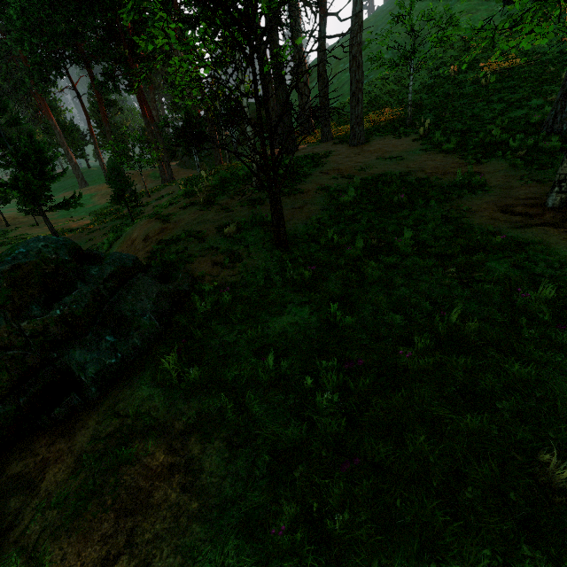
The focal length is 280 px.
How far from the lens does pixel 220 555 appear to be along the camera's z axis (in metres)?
2.10

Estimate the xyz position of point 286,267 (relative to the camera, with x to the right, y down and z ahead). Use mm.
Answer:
(54, -272, 4977)

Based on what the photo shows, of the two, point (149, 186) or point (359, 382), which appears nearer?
point (359, 382)

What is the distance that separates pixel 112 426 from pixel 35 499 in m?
0.84

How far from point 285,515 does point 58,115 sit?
204 feet

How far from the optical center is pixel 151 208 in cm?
2072

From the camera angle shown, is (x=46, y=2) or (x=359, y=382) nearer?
(x=359, y=382)

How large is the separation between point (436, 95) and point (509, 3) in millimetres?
21635

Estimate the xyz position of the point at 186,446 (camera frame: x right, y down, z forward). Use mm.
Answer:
(-978, 1649, 2859)

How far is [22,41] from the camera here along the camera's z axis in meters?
26.6

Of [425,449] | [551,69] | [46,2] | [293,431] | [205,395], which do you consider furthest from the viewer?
[46,2]

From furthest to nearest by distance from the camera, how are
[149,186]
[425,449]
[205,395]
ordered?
[149,186] > [205,395] > [425,449]

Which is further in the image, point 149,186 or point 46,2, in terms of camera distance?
point 149,186

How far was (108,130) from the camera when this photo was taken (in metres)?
32.6

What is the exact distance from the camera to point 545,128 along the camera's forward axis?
880 centimetres

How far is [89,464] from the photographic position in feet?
9.27

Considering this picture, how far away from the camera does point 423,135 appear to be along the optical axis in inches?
506

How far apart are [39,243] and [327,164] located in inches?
420

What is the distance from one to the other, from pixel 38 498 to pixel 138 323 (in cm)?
214

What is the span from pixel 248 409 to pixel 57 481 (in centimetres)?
208

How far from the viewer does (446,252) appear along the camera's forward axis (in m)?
4.73

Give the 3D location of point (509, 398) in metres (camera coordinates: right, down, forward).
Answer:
(2.08, 1.05, 2.60)

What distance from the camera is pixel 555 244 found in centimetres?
448
